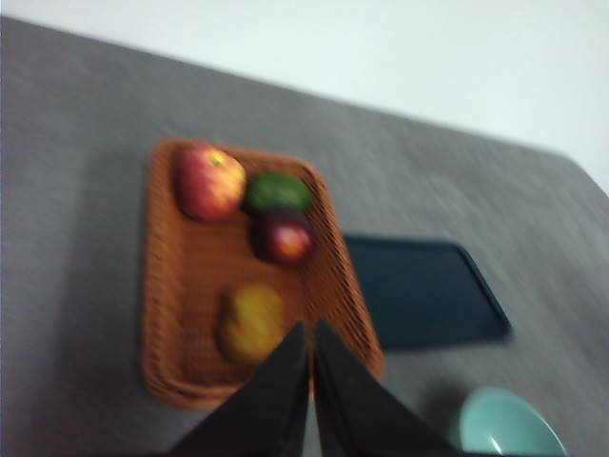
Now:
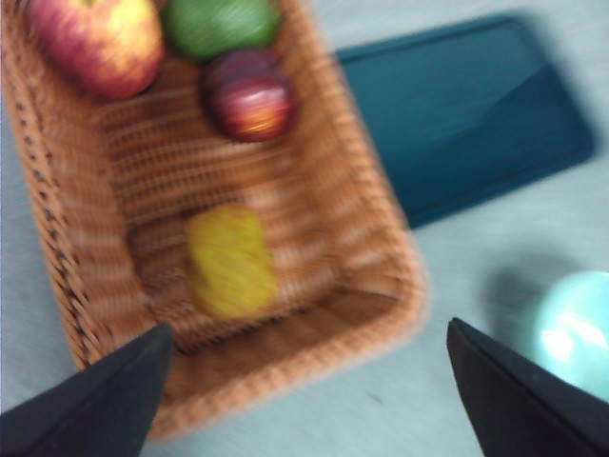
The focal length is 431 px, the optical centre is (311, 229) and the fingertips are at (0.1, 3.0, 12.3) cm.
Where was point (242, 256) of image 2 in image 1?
[267, 311]
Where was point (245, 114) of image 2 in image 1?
[282, 241]
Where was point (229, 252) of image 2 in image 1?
[259, 307]
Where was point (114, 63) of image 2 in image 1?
[216, 196]
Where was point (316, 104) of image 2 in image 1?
[326, 245]
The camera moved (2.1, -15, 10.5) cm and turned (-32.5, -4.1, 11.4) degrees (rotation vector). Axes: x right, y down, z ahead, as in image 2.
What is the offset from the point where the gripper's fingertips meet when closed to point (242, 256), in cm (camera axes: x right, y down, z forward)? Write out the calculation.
Same point in image 1: (267, 311)
Lens distortion: small
Without the rotation = (267, 311) rotated by (32.5, 4.1, -11.4) degrees = (289, 64)
Disparity in y = 64 − 256 = -192 px
Pixels from centre = 64 − 229 = -165 px
Depth = (focal length × move down − pixels from centre × move ahead) ÷ disparity = (431 × (-15) − (-165) × 10.5) ÷ (-192) = (-6465 − (-1732.5)) ÷ (-192) = -4732.5 ÷ (-192) = 24.6 cm
Right of the camera = (x − centre x) × depth ÷ focal length = (242 − 311) × 24.6 ÷ 431 = -3.9 cm
Down from the camera = (y − centre y) × depth ÷ focal length = (256 − 229) × 24.6 ÷ 431 = 1.5 cm
Offset = (right, down, depth) − fingertips = (-3.9, 1.5, 24.6) − (0.1, 3.0, 12.3) = (-4.0, -1.5, 12.3) cm
Would the fingertips close on that exact spot? no
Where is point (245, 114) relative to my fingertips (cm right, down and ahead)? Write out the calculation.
Same point in image 1: (282, 241)
Lens distortion: small
Without the rotation = (282, 241) rotated by (32.5, 4.1, -11.4) degrees = (287, -23)
Disparity in y = -23 − 114 = -137 px
Pixels from centre = -23 − 229 = -252 px
Depth = (focal length × move down − pixels from centre × move ahead) ÷ disparity = (431 × (-15) − (-252) × 10.5) ÷ (-137) = (-6465 − (-2646)) ÷ (-137) = -3819 ÷ (-137) = 27.9 cm
Right of the camera = (x − centre x) × depth ÷ focal length = (245 − 311) × 27.9 ÷ 431 = -4.3 cm
Down from the camera = (y − centre y) × depth ÷ focal length = (114 − 229) × 27.9 ÷ 431 = -7.4 cm
Offset = (right, down, depth) − fingertips = (-4.3, -7.4, 27.9) − (0.1, 3.0, 12.3) = (-4.4, -10.4, 15.6) cm
Would the fingertips close on that exact spot? no
